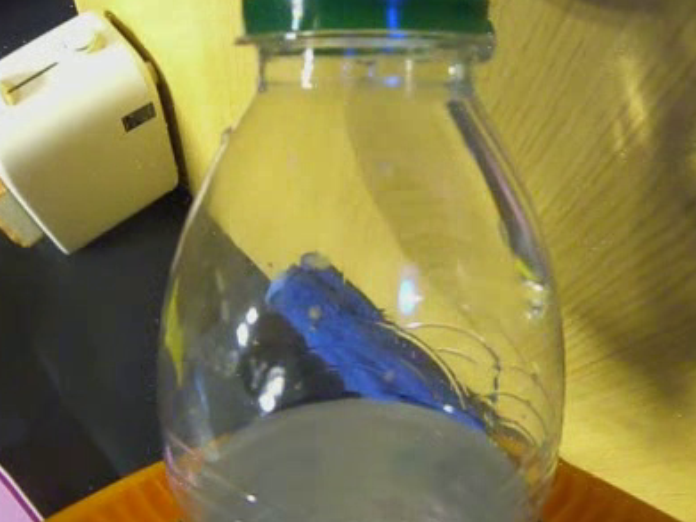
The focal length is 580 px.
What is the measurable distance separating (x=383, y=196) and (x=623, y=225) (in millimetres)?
153

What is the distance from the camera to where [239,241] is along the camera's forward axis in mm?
77

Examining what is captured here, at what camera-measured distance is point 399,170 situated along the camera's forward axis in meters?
0.07

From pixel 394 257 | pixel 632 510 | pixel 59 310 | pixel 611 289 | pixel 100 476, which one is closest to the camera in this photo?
pixel 394 257

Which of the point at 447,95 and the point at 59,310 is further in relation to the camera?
the point at 59,310

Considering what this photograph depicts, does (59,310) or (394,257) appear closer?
(394,257)

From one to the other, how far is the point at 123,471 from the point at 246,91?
1.184 feet

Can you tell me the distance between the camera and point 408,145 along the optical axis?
0.238 ft

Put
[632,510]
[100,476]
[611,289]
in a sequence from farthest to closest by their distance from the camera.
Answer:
1. [100,476]
2. [611,289]
3. [632,510]

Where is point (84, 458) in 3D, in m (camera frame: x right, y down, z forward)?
(-0.221, 0.199, 0.426)

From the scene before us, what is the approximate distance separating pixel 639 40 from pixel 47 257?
0.57 meters

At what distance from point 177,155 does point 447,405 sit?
55.9cm

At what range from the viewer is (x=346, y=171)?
0.07 m

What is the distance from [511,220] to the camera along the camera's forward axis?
0.260 ft

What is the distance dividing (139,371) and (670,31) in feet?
1.62

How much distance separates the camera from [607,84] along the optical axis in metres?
0.15

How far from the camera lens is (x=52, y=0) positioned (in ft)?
2.23

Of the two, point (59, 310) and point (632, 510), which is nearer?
point (632, 510)

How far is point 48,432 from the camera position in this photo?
43.2cm

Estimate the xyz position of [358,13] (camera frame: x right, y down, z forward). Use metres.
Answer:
(0.001, -0.036, 0.068)

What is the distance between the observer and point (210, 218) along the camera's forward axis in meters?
0.08

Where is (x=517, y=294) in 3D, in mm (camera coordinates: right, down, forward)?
(24, 6, 79)
